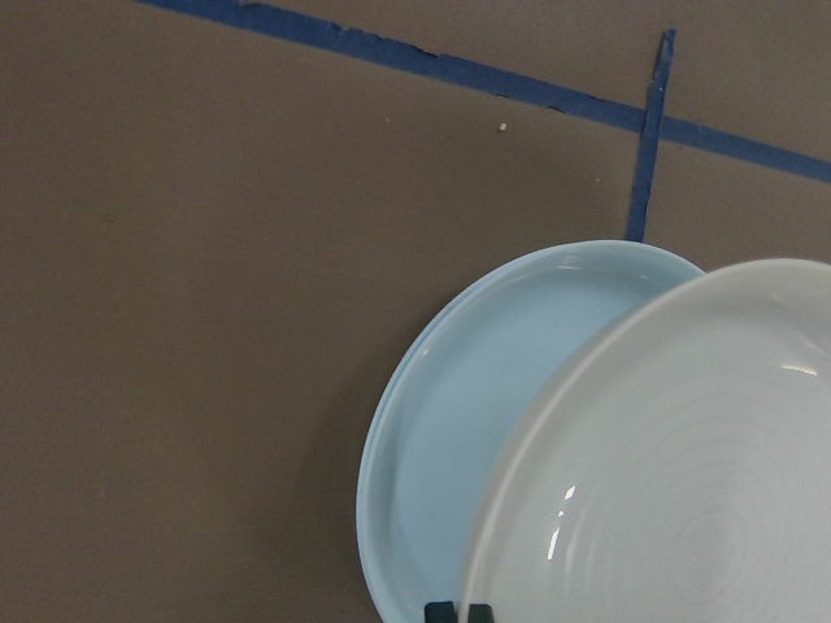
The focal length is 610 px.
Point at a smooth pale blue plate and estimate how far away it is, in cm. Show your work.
Location: (455, 430)
Edges: (362, 569), (607, 240)
Size in pixels = sqrt((607 - 362)**2 + (569 - 240)**2) = 410 px
Real size ~ 15.4 cm
Distance from the camera = focal length * real size / size in pixels = 610 * 15.4 / 410 = 22.9 cm
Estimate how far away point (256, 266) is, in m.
0.208
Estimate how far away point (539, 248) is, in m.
0.245
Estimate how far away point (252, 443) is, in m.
0.213
